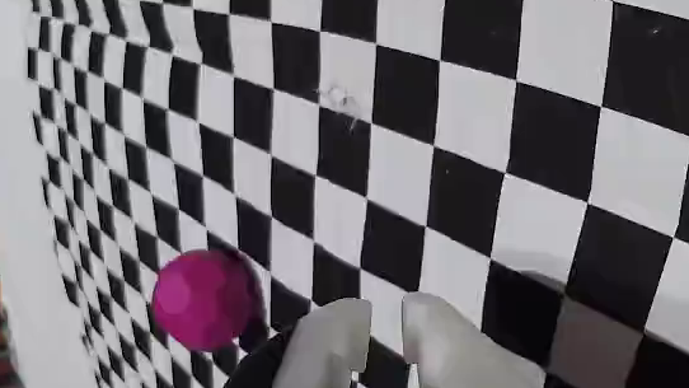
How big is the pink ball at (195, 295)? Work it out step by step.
Actual span ≈ 3.2 cm
Edges: (159, 277), (246, 321)
Span in pixels = sqrt((246 - 159)^2 + (321 - 277)^2) = 97 px
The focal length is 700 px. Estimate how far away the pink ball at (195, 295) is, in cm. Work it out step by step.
Depth = focal length * actual span / span in pixels = 700 * 3.2 / 97 = 23.1 cm
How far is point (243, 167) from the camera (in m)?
0.218
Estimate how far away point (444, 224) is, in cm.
16.1
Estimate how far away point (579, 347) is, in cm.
13.9
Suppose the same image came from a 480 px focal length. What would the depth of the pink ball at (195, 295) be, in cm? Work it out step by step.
Depth = focal length * actual span / span in pixels = 480 * 3.2 / 97 = 15.8 cm
